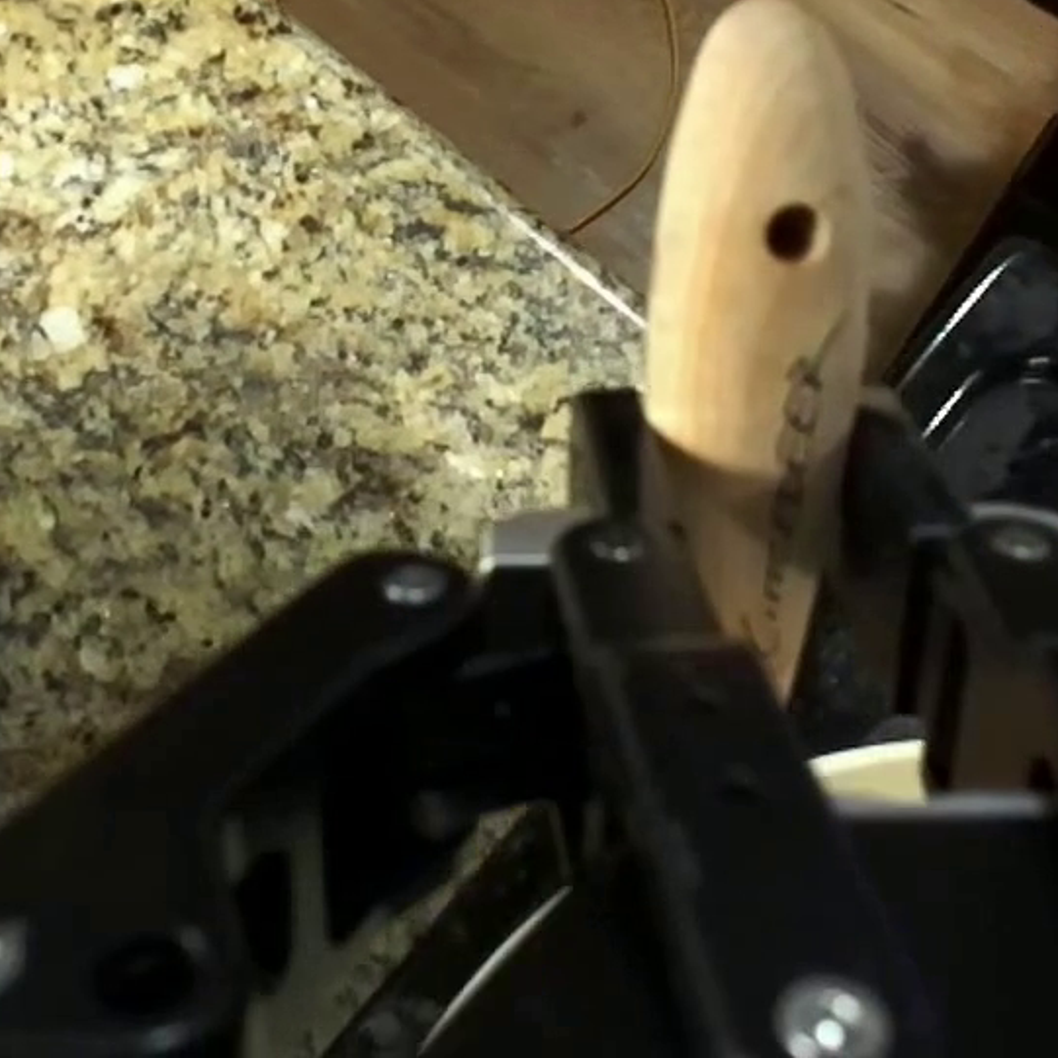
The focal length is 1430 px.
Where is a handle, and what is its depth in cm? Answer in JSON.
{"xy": [763, 159], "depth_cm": 14.2}
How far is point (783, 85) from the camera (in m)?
0.14
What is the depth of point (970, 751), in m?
0.11
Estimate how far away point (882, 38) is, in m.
1.45
